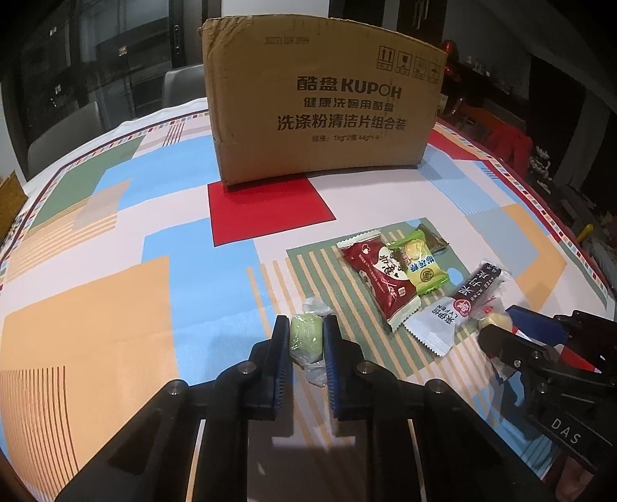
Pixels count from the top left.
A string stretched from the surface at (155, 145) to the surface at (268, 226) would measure 11 inches.
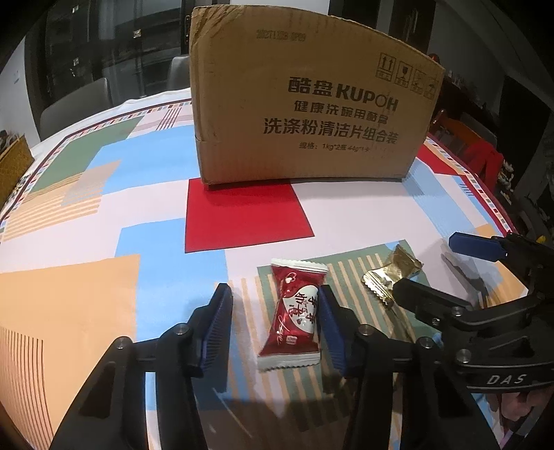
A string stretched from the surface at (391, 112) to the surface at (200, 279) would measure 8 inches.
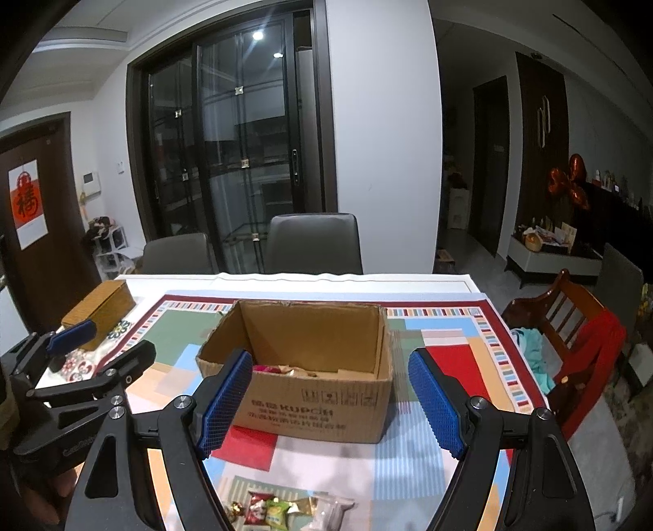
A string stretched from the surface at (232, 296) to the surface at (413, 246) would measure 44 inches.
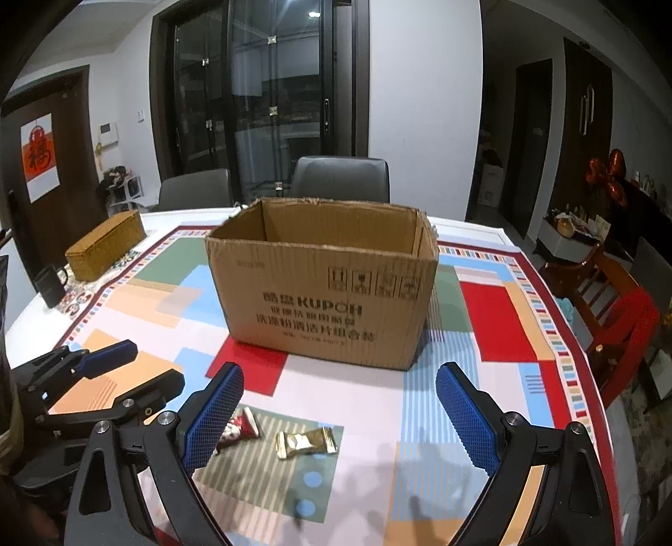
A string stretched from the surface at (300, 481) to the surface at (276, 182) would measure 66 inches.
